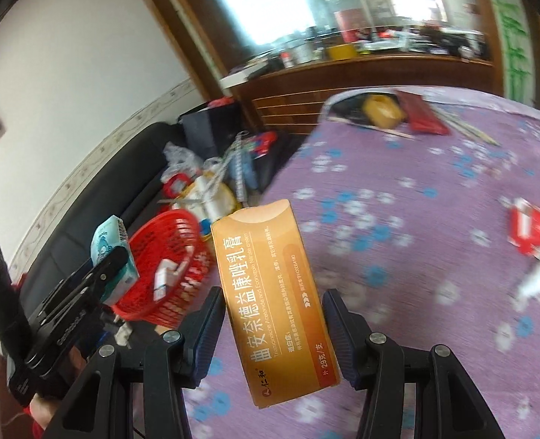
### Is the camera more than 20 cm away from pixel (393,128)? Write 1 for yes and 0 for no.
1

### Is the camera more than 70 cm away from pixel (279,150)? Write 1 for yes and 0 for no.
1

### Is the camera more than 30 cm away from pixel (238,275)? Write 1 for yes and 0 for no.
0

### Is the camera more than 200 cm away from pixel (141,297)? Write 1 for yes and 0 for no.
0

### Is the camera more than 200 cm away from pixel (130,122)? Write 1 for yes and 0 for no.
0

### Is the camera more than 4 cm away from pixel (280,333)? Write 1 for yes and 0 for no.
1

